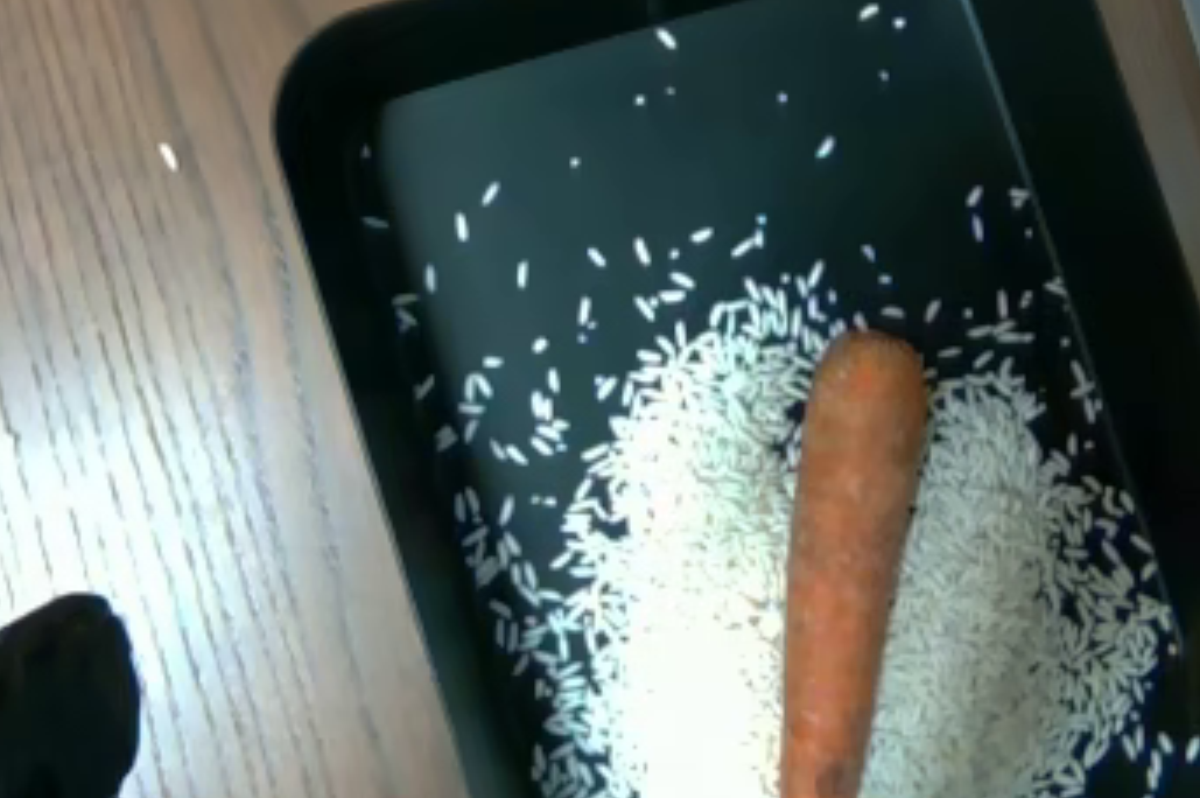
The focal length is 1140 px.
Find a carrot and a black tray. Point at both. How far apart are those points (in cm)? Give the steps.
Carrot: at (869, 390), depth ~ 25.9 cm
Black tray: at (502, 75), depth ~ 28.1 cm
Difference in the image plane ~ 11.5 cm
Depth difference = 28.1 - 25.9 = 2.2 cm
Straight-line distance = sqrt(difference in the image plane**2 + depth difference**2) = sqrt(11.5**2 + 2.2**2) = 11.7 cm
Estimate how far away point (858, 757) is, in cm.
26.3
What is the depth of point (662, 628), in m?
0.27
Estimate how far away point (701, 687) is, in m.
0.27
